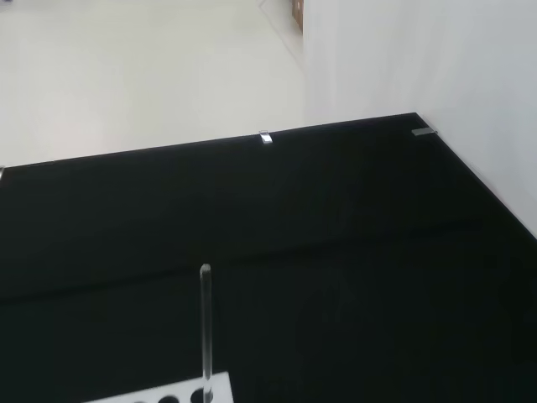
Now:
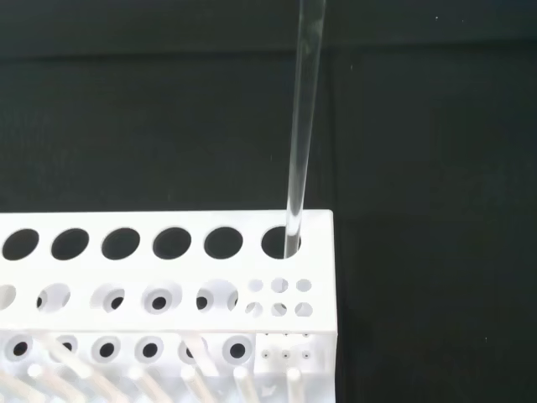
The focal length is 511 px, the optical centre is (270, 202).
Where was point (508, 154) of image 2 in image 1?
[327, 316]
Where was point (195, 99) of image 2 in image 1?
[124, 312]
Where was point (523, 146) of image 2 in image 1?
[335, 310]
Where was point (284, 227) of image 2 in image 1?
[202, 389]
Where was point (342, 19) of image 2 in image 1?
[216, 241]
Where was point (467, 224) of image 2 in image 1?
[310, 365]
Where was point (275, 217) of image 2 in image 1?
[196, 382]
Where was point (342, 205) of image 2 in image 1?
[234, 367]
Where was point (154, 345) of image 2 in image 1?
out of view
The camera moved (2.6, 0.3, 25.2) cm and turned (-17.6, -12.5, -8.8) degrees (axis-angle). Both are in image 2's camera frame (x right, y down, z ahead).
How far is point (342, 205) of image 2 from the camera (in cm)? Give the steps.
Match in image 1: (234, 367)
Lens distortion: small
With the camera's turn undone = (234, 367) rotated by (17.6, 12.5, 8.8) degrees = (334, 206)
Disparity in x = 334 - 342 = -8 px, too small to triangulate
Estimated depth ~ 39.1 cm
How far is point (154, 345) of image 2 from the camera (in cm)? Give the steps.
Match in image 1: out of view, so can't triangulate
Estimated depth ~ 33.8 cm
